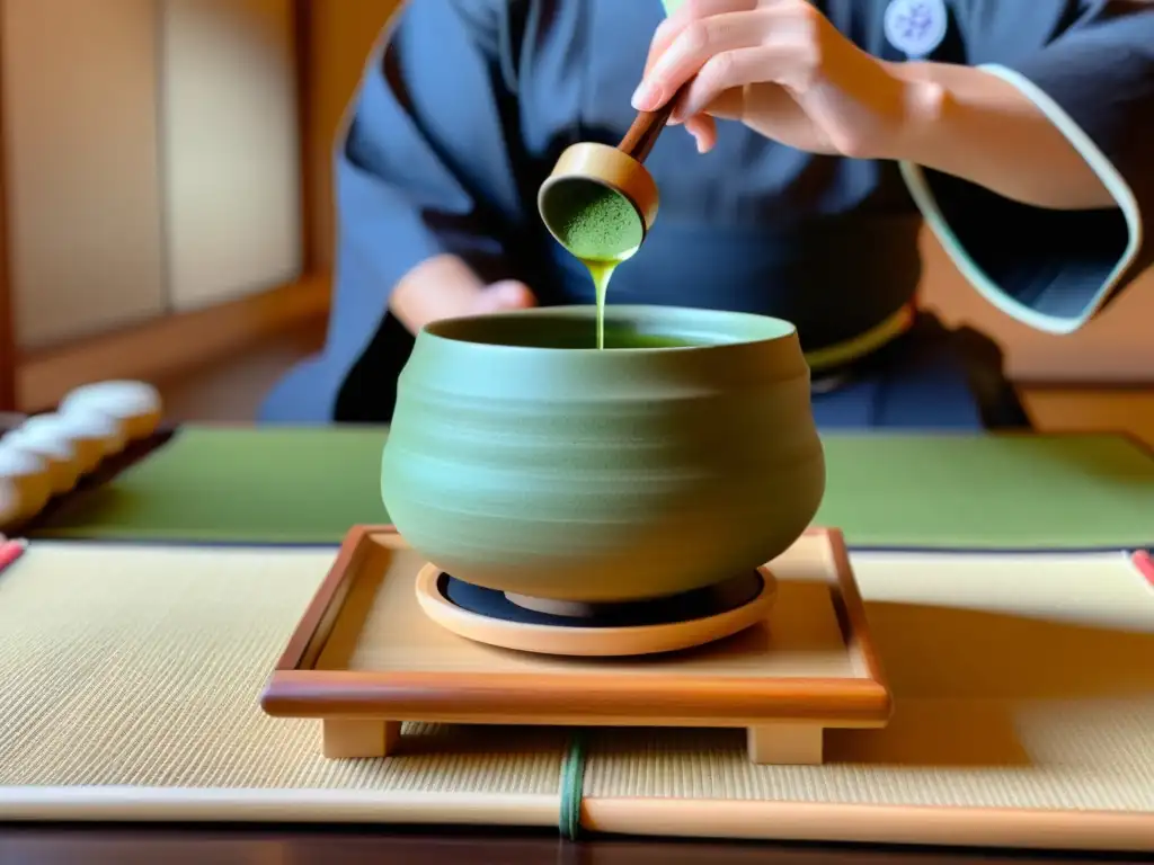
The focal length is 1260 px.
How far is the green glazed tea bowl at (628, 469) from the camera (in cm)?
49.8
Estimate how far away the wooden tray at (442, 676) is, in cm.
48.2
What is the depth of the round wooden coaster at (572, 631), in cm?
52.9
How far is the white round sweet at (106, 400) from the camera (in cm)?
106.7
